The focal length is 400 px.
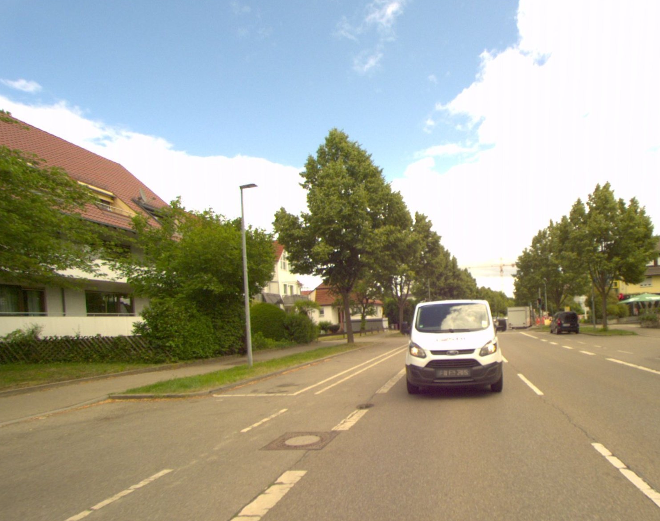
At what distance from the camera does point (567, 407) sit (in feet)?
20.5

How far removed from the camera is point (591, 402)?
21.2 feet

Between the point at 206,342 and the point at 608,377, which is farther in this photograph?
the point at 206,342

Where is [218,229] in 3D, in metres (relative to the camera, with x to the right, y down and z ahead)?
(-4.47, -1.20, 19.57)

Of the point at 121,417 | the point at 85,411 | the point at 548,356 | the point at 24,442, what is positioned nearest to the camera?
the point at 24,442

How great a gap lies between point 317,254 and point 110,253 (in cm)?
857

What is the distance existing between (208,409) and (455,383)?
5107 millimetres

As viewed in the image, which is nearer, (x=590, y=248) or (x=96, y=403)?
(x=96, y=403)

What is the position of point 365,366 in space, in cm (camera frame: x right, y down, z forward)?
(132, 387, 1465)

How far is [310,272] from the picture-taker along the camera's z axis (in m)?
26.0

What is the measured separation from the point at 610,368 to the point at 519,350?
7.17m

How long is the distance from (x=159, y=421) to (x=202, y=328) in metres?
8.81

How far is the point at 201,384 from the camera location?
11.1m

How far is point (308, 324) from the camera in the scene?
26.0 metres

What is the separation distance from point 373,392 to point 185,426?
3.82 m

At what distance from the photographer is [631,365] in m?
10.5

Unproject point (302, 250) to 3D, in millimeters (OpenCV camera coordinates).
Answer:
(-1250, -445, 23130)

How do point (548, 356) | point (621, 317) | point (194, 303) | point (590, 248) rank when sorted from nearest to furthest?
1. point (548, 356)
2. point (194, 303)
3. point (590, 248)
4. point (621, 317)

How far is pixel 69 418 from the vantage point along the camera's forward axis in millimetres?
9010

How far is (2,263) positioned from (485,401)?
10.3 m

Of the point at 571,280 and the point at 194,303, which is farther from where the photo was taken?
the point at 571,280

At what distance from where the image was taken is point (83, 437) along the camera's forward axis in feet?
23.7

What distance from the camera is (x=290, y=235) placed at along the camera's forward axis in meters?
23.0
